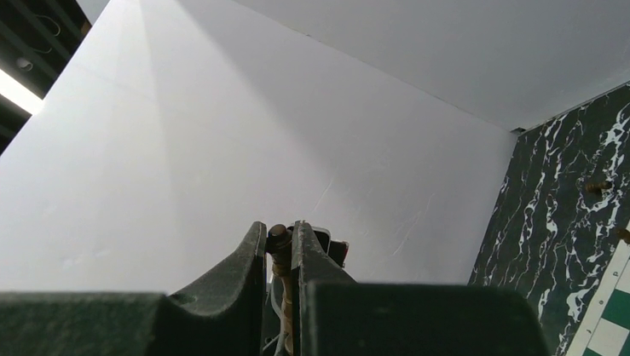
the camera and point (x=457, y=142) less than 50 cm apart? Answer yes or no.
no
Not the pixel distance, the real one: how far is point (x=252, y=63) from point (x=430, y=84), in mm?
393
